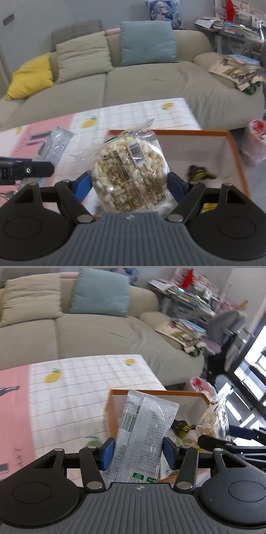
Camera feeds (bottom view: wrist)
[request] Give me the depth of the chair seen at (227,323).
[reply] approx. 98.6cm
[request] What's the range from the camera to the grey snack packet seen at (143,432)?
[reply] approx. 14.7cm
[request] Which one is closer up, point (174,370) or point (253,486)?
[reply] point (253,486)
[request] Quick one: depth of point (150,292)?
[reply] approx. 123.2cm
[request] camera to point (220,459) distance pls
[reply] approx. 7.5cm
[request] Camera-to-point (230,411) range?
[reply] approx. 181.8cm
